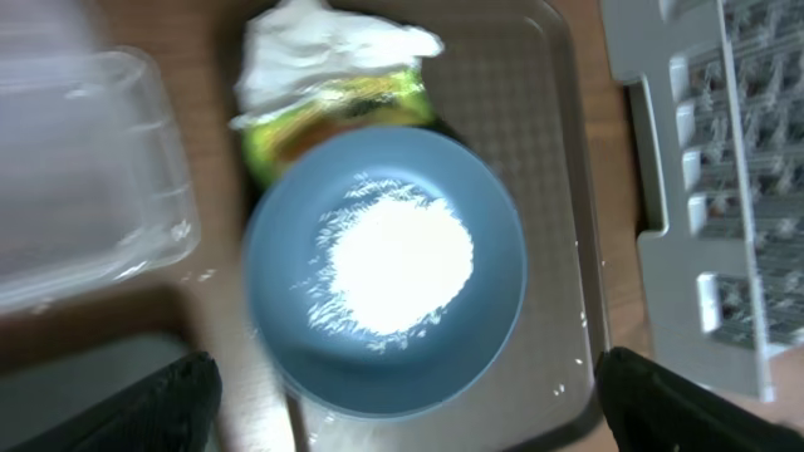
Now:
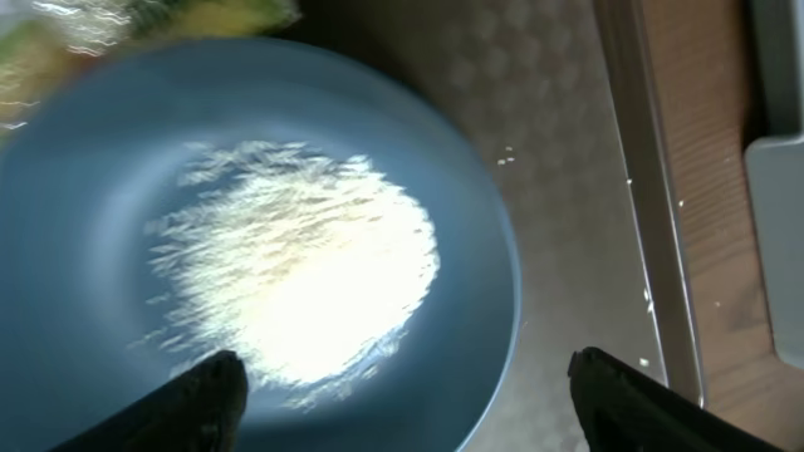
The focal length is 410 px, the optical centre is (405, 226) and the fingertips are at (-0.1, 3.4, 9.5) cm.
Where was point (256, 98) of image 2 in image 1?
[400, 158]
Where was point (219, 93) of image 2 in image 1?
[385, 152]
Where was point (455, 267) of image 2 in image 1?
[482, 273]
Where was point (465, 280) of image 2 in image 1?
[488, 281]
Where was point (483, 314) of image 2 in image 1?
[495, 307]
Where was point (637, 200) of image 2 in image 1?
[580, 255]
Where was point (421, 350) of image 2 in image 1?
[452, 326]
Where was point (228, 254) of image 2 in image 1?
[356, 241]
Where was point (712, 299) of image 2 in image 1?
[619, 327]
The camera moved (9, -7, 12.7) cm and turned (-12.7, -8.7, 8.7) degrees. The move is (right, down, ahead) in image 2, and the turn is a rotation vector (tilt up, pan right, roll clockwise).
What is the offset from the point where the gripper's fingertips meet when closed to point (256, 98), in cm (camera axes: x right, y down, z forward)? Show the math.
In image 1: (400, 158)
Lens distortion: small
With the camera's turn undone = (400, 158) rotated by (12.7, 8.7, -8.7) degrees = (446, 55)
Disparity in x = 446 - 256 = 190 px
Pixels from centre = 446 - 405 = 41 px
Depth = (focal length · move right - pixels from centre · move ahead) / disparity = (410 · 9 - 41 · 12.7) / 190 = (3690 - 520.7) / 190 = 3169.3 / 190 = 16.7 cm
Right of the camera = (x - centre x) · depth / focal length = (256 - 405) · 16.7 / 410 = -6.1 cm
Down from the camera = (y - centre y) · depth / focal length = (98 - 226) · 16.7 / 410 = -5.2 cm
From the fingertips = (right, down, depth) - fingertips = (-6.1, -5.2, 16.7) - (-0.1, 3.4, 9.5) = (-6.0, -8.6, 7.2) cm
Is that point where the fingertips would close? no
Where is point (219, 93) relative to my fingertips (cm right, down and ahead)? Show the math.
In image 1: (385, 152)
Lens distortion: small
With the camera's turn undone = (385, 152) rotated by (12.7, 8.7, -8.7) degrees = (429, 52)
Disparity in x = 429 - 219 = 210 px
Pixels from centre = 429 - 405 = 24 px
Depth = (focal length · move right - pixels from centre · move ahead) / disparity = (410 · 9 - 24 · 12.7) / 210 = (3690 - 304.8) / 210 = 3385.2 / 210 = 16.1 cm
Right of the camera = (x - centre x) · depth / focal length = (219 - 405) · 16.1 / 410 = -7.3 cm
Down from the camera = (y - centre y) · depth / focal length = (93 - 226) · 16.1 / 410 = -5.2 cm
From the fingertips = (right, down, depth) - fingertips = (-7.3, -5.2, 16.1) - (-0.1, 3.4, 9.5) = (-7.2, -8.6, 6.6) cm
Is that point where the fingertips would close? no
